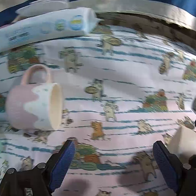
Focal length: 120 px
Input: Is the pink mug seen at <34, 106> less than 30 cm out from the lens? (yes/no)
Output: yes
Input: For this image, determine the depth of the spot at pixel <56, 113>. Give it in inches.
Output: 9.2 in
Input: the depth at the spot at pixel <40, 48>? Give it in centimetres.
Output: 18.4 cm
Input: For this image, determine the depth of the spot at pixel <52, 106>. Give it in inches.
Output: 9.1 in
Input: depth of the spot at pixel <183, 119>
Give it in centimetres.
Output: 24.0 cm
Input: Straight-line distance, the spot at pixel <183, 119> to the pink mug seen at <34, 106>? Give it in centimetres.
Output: 32.3 cm
